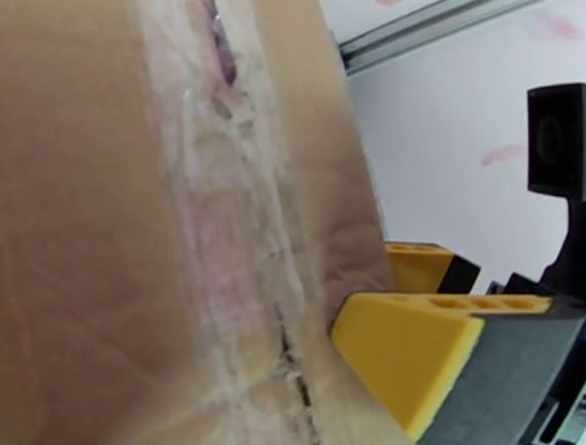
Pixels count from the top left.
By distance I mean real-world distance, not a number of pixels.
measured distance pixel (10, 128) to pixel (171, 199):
3.7 centimeters
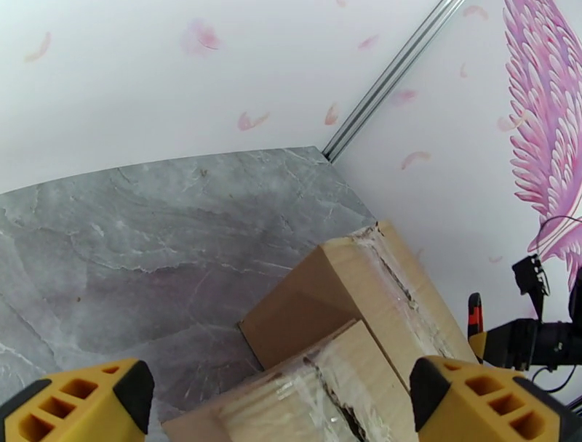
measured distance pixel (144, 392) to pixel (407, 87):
72.6 centimeters
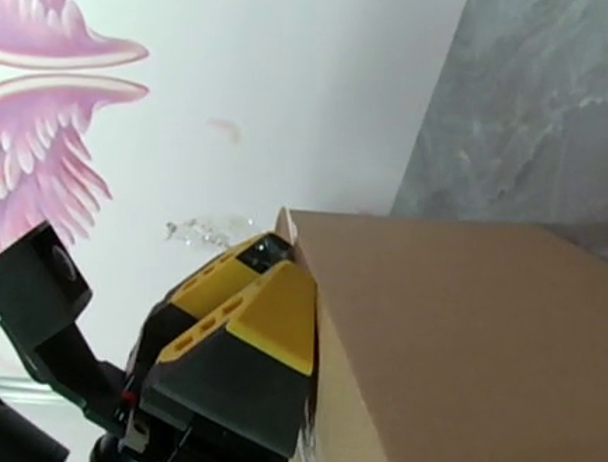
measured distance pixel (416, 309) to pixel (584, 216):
15.6 centimeters
